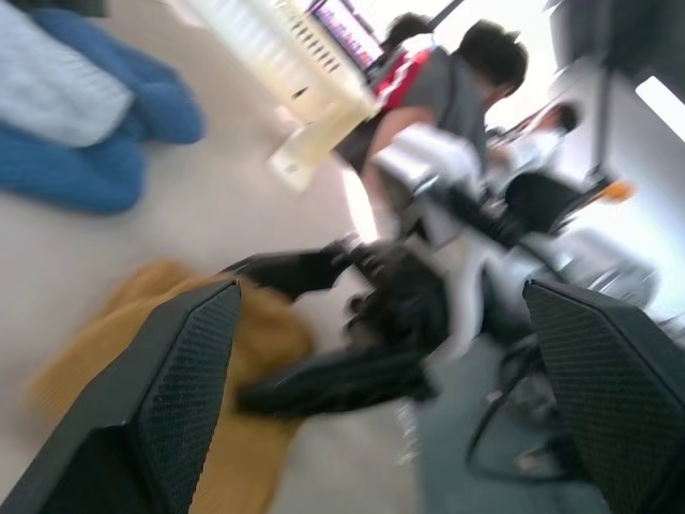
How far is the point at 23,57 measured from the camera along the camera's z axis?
7.21 inches

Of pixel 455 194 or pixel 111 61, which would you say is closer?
pixel 455 194

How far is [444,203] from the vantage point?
0.551 feet

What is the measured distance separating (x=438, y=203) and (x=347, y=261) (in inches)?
2.65

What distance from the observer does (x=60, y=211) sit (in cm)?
17.3

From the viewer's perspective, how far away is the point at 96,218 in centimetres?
18.7

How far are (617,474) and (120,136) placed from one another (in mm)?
234

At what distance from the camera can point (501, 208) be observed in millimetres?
161

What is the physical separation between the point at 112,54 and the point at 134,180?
0.264ft

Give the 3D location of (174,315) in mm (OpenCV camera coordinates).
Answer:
(-30, 10, 75)

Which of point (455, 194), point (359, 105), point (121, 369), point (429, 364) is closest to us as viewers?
point (121, 369)

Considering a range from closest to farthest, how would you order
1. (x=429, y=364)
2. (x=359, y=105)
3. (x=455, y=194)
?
(x=455, y=194)
(x=429, y=364)
(x=359, y=105)

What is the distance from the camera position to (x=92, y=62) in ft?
0.705

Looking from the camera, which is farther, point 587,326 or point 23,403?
point 23,403

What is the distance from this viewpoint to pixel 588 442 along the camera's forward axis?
0.077 m

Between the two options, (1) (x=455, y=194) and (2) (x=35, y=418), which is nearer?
(2) (x=35, y=418)

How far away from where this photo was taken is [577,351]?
0.081 meters

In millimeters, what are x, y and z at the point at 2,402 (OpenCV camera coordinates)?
(-94, 40, 115)

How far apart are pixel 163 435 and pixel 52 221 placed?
5.65 inches

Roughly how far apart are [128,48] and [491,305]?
0.262 m

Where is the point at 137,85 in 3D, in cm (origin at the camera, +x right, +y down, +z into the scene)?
(-11.2, -9.4, 22.7)

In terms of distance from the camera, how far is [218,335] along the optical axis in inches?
3.45

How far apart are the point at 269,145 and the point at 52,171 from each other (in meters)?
0.268
